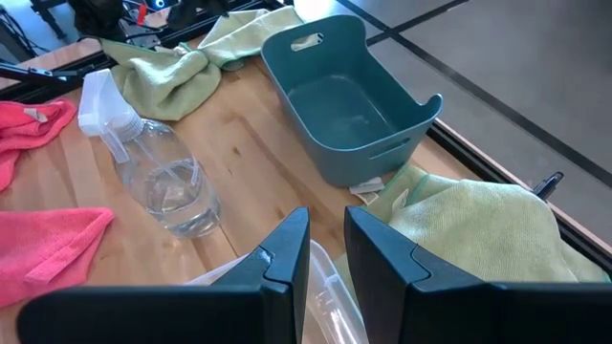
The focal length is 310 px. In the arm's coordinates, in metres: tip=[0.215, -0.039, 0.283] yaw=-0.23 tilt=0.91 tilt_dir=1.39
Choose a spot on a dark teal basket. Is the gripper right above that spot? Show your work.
Dark teal basket: pixel (361, 123)
Going straight down, the gripper lands at: (328, 319)
Gap right in the picture ≈ 0.068 m
Gap up in the picture ≈ 0.307 m
Picture right, in the arm's axes = (cos(yaw), sin(yaw)) = (cos(-0.23), sin(-0.23)) = (0.974, -0.228)
Picture up, in the arm's axes = (-sin(yaw), cos(yaw)) = (0.228, 0.974)
Move = gap right × picture right + gap up × picture up = 0.068 × (0.974, -0.228) + 0.307 × (0.228, 0.974) = (0.136, 0.284) m
Goal = tip + move = (0.215, -0.039) + (0.136, 0.284) = (0.351, 0.245) m
Length of the move = √(0.136² + 0.284²) = 0.315 m
Lined up (within 0.02 m)? 0.315 ≥ 0.02, so no
